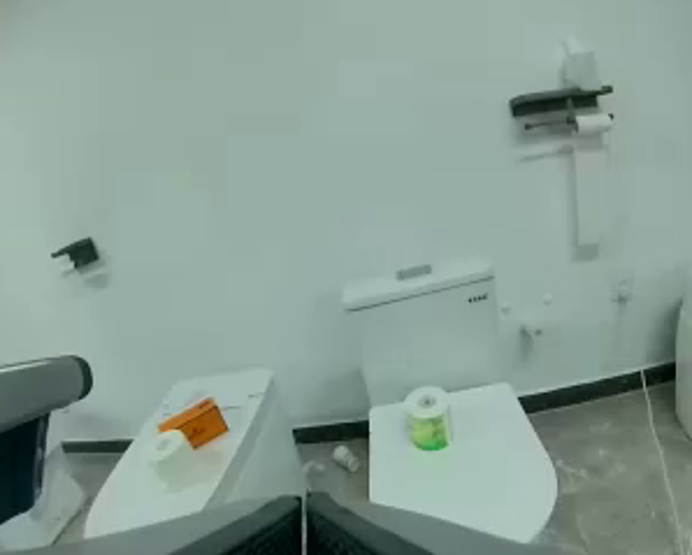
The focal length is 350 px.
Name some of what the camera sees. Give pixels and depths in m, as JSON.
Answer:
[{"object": "black paper holder", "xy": [560, 105], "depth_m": 0.915}]

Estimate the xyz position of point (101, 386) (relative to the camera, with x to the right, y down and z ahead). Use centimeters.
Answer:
(-122.3, 52.8, 144.8)

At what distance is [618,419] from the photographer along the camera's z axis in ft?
3.596

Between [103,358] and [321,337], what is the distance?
1075 millimetres

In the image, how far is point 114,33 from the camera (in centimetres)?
97.9

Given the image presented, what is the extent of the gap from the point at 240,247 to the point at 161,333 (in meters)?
0.535

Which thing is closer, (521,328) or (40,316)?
(521,328)

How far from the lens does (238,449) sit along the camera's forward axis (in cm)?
75.0

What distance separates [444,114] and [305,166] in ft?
1.461

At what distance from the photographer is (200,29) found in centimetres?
97.3

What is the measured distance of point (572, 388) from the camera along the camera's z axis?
1.221m

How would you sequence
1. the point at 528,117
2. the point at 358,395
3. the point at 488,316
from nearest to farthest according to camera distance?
the point at 488,316, the point at 528,117, the point at 358,395

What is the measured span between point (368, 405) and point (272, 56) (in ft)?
4.178

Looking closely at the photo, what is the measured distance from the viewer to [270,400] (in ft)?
3.209

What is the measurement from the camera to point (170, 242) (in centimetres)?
119.7

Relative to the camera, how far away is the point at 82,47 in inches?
39.15

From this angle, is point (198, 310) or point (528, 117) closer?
point (528, 117)

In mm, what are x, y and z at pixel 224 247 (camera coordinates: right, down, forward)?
(-425, -112, 1186)
